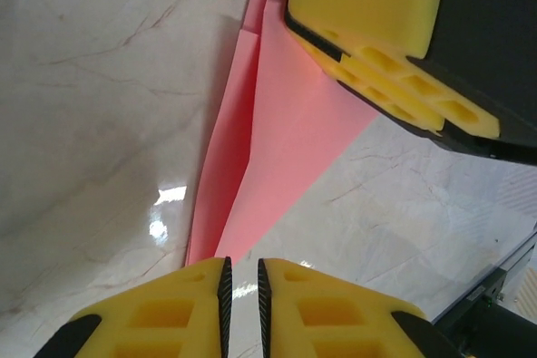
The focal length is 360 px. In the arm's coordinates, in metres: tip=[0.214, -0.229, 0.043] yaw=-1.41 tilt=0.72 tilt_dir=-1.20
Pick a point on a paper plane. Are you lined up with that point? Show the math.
Paper plane: at (274, 131)
Where the gripper would land, going straight down: (187, 232)
Gap right in the picture: about 0.037 m
Gap up in the picture: about 0.025 m
Picture right, in the arm's axes = (cos(yaw), sin(yaw)) = (cos(-1.41), sin(-1.41)) = (0.160, -0.987)
Picture up, in the arm's axes = (-sin(yaw), cos(yaw)) = (0.987, 0.160)
Move = gap right * picture right + gap up * picture up = 0.037 * (0.160, -0.987) + 0.025 * (0.987, 0.160) = (0.031, -0.033) m
New position = tip + move = (0.214, -0.229) + (0.031, -0.033) = (0.245, -0.262) m
Length of the move = sqrt(0.031^2 + (-0.033)^2) = 0.045 m
Lined up (within 0.02 m)? 0.045 >= 0.02, so no
